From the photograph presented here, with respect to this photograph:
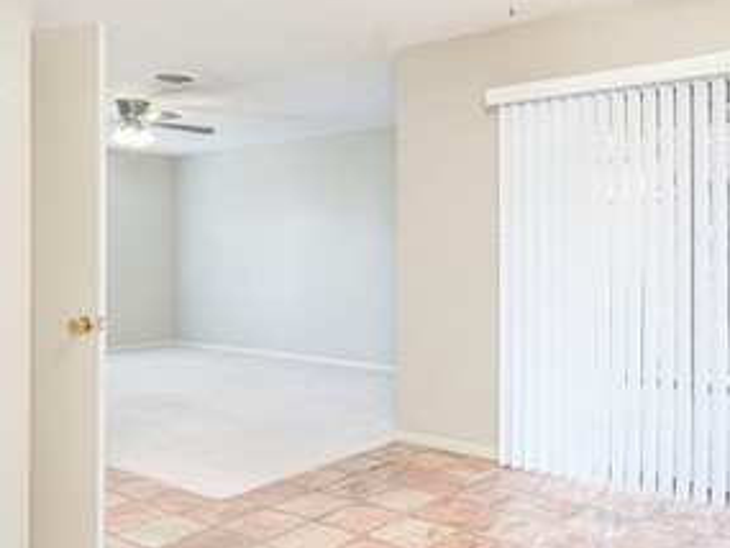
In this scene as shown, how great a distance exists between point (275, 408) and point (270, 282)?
3.22 metres

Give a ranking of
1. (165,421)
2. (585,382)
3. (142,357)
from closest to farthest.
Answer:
(585,382)
(165,421)
(142,357)

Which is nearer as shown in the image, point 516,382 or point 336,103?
point 516,382

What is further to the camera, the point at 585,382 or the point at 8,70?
the point at 585,382

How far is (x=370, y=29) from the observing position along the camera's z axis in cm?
426

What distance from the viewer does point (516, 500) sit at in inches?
140

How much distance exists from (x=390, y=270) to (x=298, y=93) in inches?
90.9

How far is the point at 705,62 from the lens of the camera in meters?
3.19

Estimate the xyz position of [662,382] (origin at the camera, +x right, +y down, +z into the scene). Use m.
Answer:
(1.45, 0.53, 3.47)

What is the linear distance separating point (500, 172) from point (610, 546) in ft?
6.66

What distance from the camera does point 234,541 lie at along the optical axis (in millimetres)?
3212

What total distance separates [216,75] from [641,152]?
331 centimetres

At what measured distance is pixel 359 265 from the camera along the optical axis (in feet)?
26.3

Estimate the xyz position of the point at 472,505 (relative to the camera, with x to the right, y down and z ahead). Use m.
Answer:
(0.53, 1.09, 3.51)

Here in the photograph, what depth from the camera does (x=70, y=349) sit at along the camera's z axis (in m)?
2.96

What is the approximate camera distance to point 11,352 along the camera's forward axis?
2834 millimetres

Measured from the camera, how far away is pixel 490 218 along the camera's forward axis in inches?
166

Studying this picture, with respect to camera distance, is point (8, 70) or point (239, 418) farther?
point (239, 418)

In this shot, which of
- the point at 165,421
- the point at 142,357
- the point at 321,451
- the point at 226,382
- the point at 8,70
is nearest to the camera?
the point at 8,70

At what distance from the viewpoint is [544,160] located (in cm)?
389

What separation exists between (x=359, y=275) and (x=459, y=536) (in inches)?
198

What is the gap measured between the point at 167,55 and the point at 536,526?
148 inches

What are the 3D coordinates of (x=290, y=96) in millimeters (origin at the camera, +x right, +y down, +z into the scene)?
(-592, -1503, 6236)
